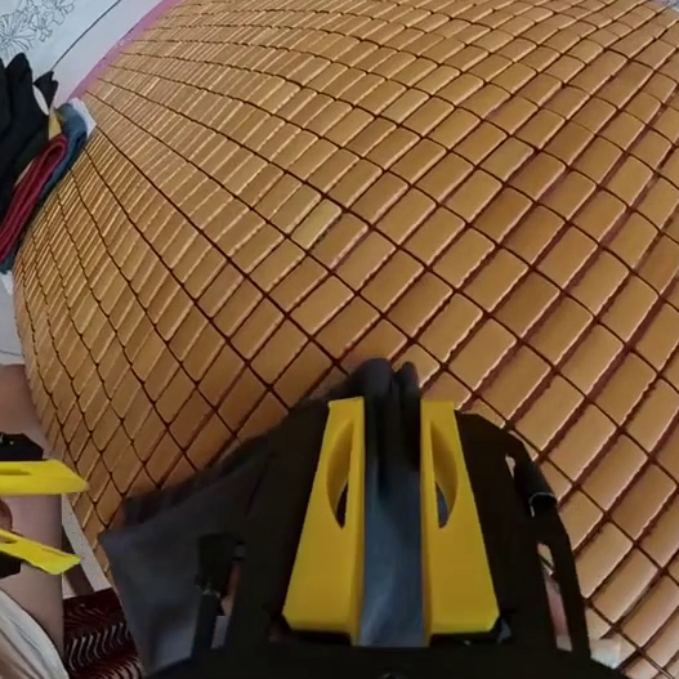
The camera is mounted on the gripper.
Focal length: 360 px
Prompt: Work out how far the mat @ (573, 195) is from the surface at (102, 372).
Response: Approximately 380 mm.

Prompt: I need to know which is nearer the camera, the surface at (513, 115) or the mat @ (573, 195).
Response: It looks like the mat @ (573, 195) is nearer.

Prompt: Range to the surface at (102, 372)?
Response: I'd say 283 mm.

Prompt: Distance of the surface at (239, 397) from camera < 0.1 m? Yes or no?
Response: No.

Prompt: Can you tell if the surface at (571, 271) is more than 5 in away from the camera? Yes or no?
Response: Yes.

